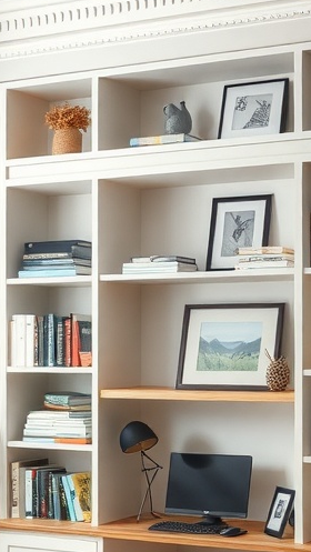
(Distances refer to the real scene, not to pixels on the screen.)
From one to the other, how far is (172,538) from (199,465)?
0.42 metres

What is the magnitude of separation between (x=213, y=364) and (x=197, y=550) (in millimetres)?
969

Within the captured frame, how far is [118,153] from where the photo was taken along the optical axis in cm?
475

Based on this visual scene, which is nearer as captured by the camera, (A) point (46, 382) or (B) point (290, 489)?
(B) point (290, 489)

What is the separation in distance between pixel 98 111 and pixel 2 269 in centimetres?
88

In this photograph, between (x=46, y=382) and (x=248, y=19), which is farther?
(x=46, y=382)

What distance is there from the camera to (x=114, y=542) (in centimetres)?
462

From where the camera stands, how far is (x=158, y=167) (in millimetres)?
4661

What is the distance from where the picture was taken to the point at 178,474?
4735 millimetres

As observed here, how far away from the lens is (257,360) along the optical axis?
15.1 ft

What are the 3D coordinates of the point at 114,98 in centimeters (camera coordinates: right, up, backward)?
(-18, 82, -498)

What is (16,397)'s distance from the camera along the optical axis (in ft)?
16.6

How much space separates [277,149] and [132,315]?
1.15 meters

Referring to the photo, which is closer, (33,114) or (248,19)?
(248,19)

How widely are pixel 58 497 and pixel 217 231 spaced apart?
4.72ft

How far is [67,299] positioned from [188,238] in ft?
2.45

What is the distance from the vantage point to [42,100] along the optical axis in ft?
17.7

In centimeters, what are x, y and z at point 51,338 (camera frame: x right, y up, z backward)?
(-49, -29, -496)

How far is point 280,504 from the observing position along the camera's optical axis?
4.32 m

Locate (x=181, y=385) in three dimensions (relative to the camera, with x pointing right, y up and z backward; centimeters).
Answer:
(12, -50, -474)

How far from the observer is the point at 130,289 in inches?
197
